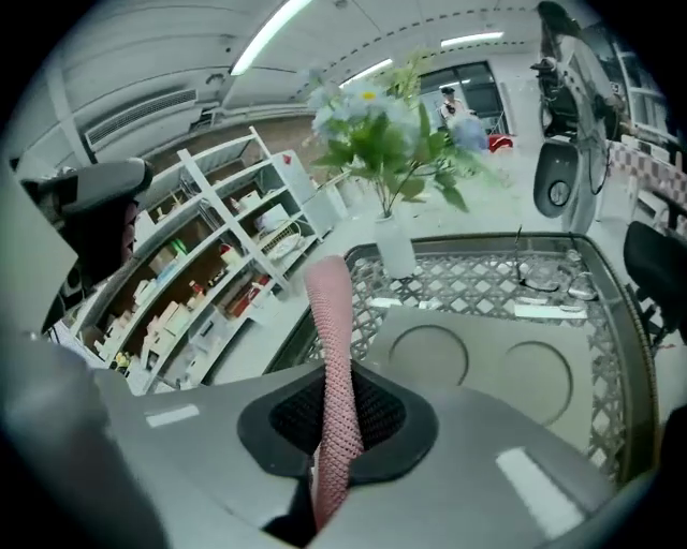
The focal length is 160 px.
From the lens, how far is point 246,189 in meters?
2.108

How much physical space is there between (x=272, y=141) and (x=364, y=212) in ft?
7.474

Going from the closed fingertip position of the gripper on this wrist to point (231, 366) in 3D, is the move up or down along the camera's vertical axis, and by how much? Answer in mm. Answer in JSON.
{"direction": "down", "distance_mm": 882}

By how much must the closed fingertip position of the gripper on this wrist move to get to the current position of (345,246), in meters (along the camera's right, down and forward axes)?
(0.028, -0.495, 2.125)

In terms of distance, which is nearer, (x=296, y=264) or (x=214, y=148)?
(x=214, y=148)

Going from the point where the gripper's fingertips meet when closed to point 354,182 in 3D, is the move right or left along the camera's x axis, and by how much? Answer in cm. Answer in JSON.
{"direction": "right", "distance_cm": 27.8}

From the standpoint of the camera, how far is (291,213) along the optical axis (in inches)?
94.46

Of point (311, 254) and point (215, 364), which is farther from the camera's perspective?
point (311, 254)

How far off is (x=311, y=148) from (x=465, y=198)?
11.107 ft

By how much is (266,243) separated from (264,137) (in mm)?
2242

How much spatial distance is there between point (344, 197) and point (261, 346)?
10.822 feet

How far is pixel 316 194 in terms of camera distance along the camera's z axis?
8.266 feet

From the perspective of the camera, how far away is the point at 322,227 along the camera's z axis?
266.1 cm

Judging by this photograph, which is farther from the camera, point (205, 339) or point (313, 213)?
point (313, 213)

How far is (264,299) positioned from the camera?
1705 millimetres

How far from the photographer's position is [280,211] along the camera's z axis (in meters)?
2.024

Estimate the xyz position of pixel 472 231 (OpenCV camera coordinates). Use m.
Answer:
(1.220, -0.442, 1.264)

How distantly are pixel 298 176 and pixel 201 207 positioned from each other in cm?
146.4

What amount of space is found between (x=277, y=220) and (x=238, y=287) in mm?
1095

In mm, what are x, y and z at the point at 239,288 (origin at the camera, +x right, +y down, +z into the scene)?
(-1468, 160, 2068)

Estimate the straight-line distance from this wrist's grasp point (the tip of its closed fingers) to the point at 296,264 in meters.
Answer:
2.480

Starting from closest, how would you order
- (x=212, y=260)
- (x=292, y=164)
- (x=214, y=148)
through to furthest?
(x=214, y=148) → (x=212, y=260) → (x=292, y=164)

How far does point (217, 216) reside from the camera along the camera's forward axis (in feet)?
5.946

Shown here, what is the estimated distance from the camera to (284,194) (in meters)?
2.164

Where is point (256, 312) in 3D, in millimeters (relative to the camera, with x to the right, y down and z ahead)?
(-942, 376, 1603)

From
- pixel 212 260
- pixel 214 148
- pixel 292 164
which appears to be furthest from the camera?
pixel 292 164

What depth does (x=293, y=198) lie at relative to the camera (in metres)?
2.165
